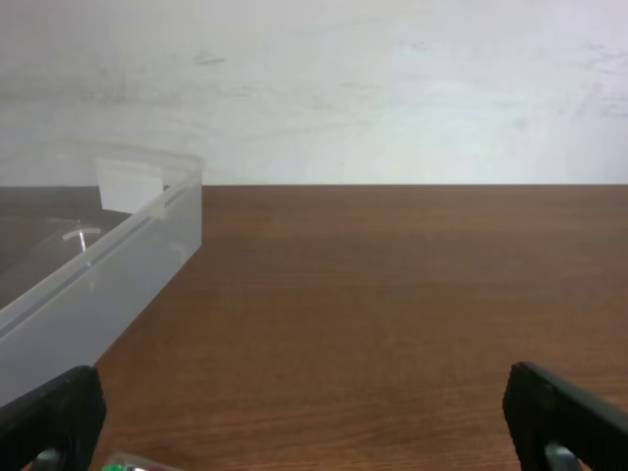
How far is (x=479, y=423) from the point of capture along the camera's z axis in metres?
0.29

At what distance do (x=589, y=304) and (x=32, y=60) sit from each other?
2.238ft

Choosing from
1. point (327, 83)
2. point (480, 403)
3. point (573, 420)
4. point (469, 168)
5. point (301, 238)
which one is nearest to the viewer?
point (573, 420)

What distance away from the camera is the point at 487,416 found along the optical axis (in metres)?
0.29

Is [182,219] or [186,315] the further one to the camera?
[182,219]

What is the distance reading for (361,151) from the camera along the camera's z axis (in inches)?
24.45

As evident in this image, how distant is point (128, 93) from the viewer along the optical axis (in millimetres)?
543

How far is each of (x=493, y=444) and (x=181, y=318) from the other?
10.10 inches

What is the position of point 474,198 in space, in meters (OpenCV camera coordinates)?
(0.235, -0.055, 0.627)

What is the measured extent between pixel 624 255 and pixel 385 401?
38.7cm

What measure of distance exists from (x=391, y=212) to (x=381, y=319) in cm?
22.1

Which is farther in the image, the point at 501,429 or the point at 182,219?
the point at 182,219

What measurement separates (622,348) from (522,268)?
0.12 metres

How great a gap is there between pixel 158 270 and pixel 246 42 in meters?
0.32

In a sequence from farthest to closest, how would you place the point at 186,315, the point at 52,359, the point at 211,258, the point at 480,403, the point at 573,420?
the point at 211,258 → the point at 186,315 → the point at 480,403 → the point at 52,359 → the point at 573,420

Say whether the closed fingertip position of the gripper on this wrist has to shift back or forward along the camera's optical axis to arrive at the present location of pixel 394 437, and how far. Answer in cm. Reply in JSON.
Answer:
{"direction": "forward", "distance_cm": 18.2}

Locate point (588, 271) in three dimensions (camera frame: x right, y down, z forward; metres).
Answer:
(0.301, 0.040, 0.468)

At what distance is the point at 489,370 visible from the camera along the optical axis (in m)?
0.33

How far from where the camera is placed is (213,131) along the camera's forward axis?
1.903 ft

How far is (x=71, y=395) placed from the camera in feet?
0.27

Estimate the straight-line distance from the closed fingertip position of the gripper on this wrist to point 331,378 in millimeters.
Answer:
235

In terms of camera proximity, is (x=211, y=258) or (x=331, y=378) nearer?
(x=331, y=378)

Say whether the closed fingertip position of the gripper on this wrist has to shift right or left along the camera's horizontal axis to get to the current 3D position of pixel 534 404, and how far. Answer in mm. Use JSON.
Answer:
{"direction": "right", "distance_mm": 46}

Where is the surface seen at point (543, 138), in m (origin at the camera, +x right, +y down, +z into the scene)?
(0.349, -0.149, 0.649)

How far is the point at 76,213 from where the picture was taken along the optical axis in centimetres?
51.2

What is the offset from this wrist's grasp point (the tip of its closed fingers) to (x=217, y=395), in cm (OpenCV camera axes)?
(-6.5, 7.9, 20.2)

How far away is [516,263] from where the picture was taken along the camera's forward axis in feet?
1.56
